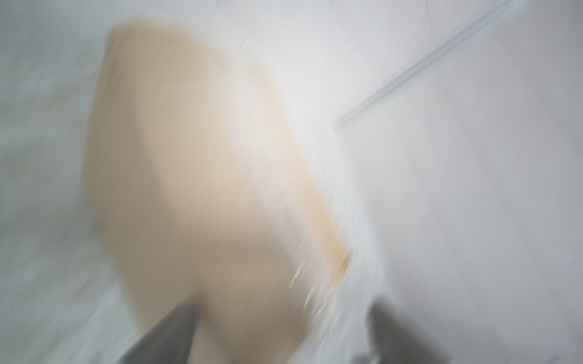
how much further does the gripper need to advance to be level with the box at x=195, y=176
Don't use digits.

Three centimetres

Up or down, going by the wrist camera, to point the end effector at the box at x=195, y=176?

Up

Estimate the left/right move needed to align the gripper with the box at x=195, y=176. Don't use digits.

Left four centimetres

